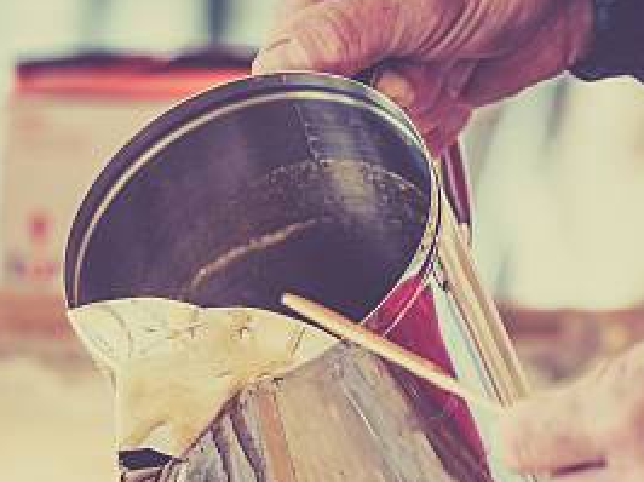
Prompt: how far away is the spot at pixel (352,117) from the wooden stirring stick seen at (386,349)
Use mm.
Response: 90 millimetres.

Prompt: What's the camera depth reading for the stainless steel pot seen at (337,434) in mm?
Response: 758 millimetres.

Prompt: From the camera, how far is the wooden stirring stick seen at (386,349) in mm?
Response: 720 millimetres.

